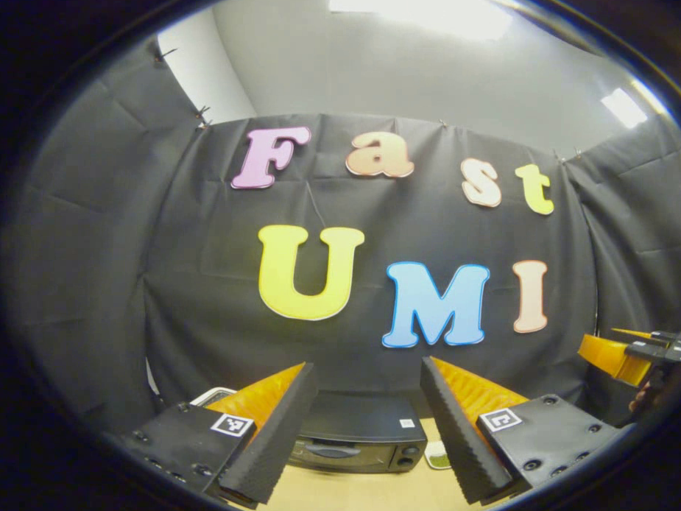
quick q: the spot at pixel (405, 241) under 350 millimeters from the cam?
No
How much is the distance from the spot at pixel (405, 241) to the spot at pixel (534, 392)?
848 millimeters
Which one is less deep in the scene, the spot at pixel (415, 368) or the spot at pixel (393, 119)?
The spot at pixel (415, 368)
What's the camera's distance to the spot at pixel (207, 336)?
704 millimeters
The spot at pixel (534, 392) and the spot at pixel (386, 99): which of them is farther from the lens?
The spot at pixel (386, 99)
